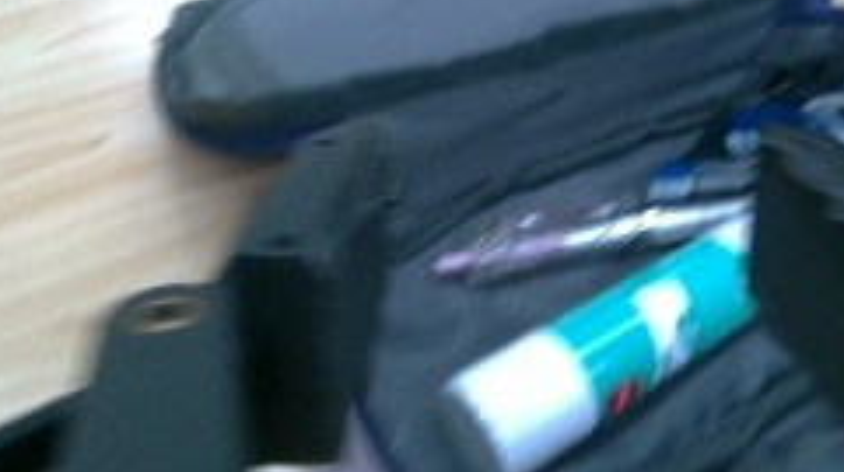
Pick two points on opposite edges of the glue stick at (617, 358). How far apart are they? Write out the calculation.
True size ≈ 2.4 cm
Edges: (583, 307), (642, 394)
Size in pixels = √((642 − 583)² + (394 − 307)²) = 105 px
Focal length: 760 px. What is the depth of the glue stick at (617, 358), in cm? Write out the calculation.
Depth = focal length × true size / size in pixels = 760 × 2.4 / 105 = 17.4 cm
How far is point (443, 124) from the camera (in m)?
0.212
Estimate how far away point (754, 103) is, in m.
0.261
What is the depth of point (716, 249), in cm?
19.7
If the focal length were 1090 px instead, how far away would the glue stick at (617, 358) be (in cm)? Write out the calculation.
Depth = focal length × true size / size in pixels = 1090 × 2.4 / 105 = 24.9 cm
